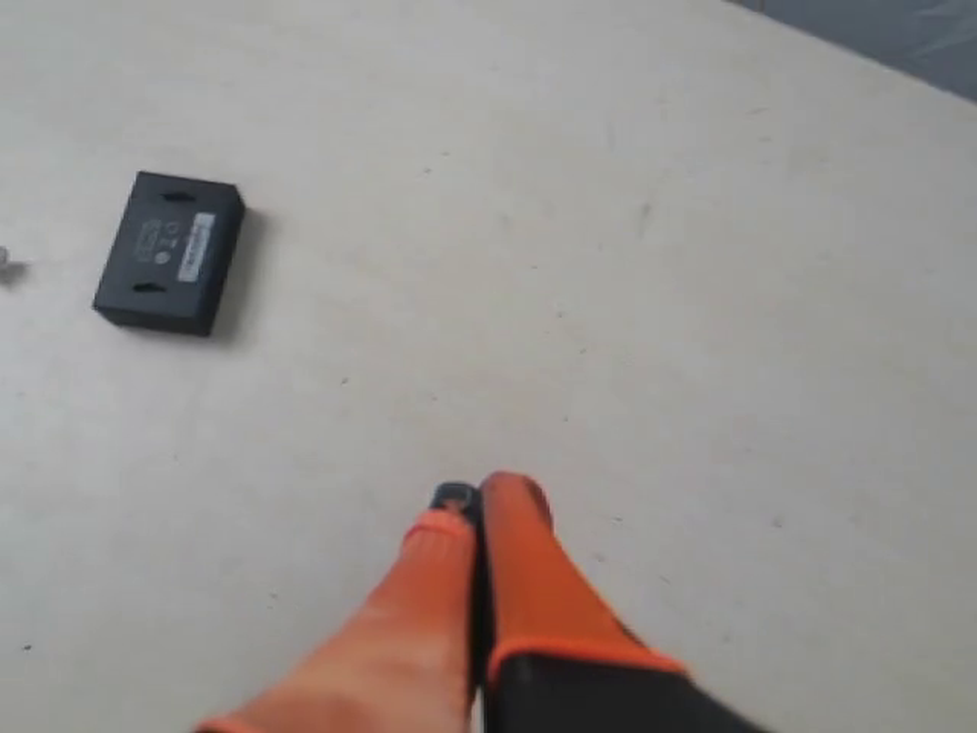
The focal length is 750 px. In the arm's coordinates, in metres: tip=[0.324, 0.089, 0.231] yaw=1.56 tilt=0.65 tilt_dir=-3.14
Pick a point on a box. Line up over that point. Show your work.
Box: at (170, 252)
Spot straight below the gripper: (476, 553)
Error right in the image ~ -0.164 m
Error up in the image ~ 0.149 m
Image right, in the arm's axes = (cos(yaw), sin(yaw)) = (cos(1.56), sin(1.56)) = (0.011, 1.000)
Image up, in the arm's axes = (-sin(yaw), cos(yaw)) = (-1.000, 0.011)
Move = error right * image right + error up * image up = -0.164 * (0.011, 1.000) + 0.149 * (-1.000, 0.011) = (-0.151, -0.162) m
Target = tip + move = (0.324, 0.089) + (-0.151, -0.162) = (0.173, -0.073) m
Distance to move = sqrt((-0.151)**2 + (-0.162)**2) = 0.221 m
Lined up to begin with (within 0.02 m)? 0.221 >= 0.02, so no
